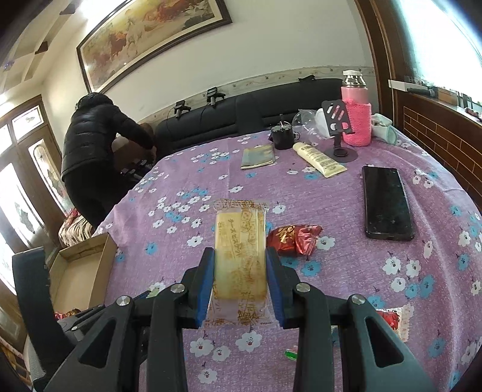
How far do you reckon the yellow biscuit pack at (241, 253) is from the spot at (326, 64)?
Just about 176.7 cm.
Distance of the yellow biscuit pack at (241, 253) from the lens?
Somewhere near 11.6 cm.
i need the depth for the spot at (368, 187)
That's 24.5 cm.
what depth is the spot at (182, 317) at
Around 6.2 cm.
